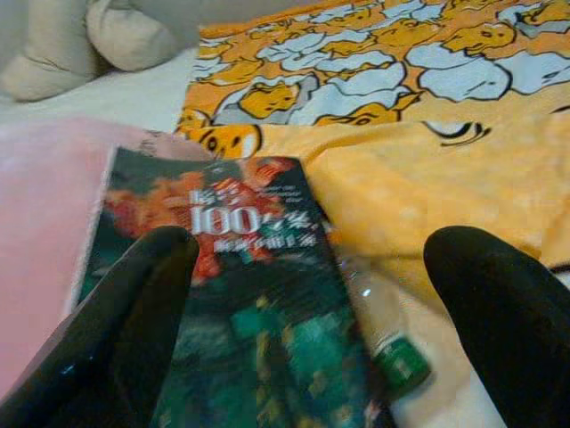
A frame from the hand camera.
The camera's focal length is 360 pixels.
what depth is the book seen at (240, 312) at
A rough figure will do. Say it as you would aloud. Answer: Nineteen centimetres.
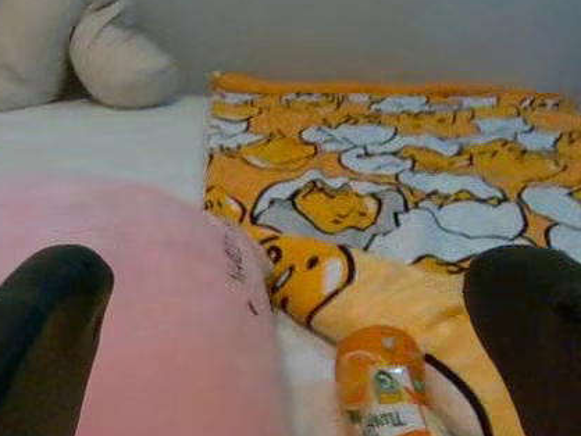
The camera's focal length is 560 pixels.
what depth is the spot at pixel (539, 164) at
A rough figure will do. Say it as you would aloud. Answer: Eighty-three centimetres.
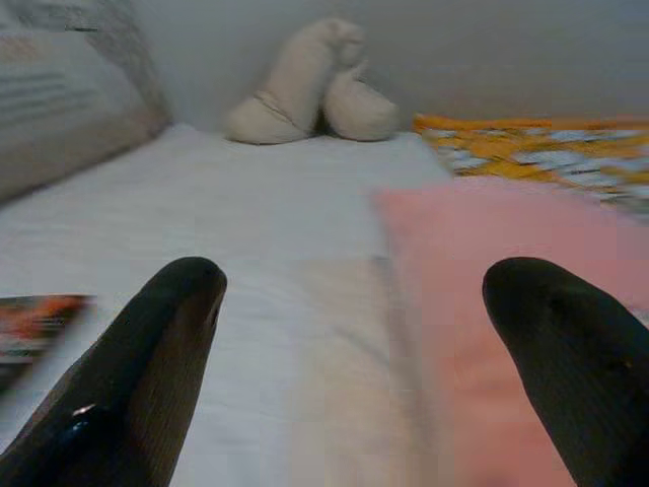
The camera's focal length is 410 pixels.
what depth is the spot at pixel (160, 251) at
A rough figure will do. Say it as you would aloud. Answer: Fifty-four centimetres.
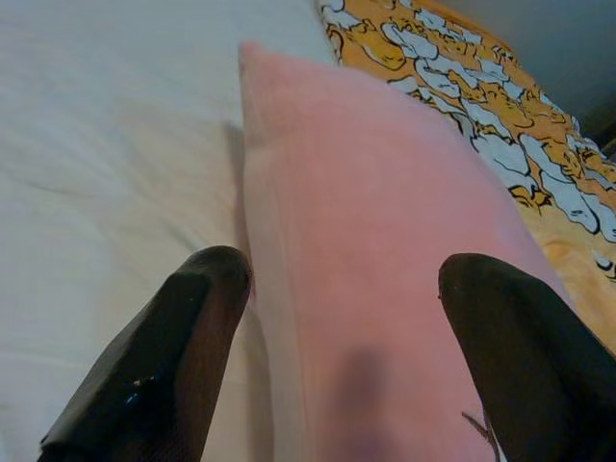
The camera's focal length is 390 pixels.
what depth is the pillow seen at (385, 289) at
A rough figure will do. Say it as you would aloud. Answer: Eighteen centimetres.
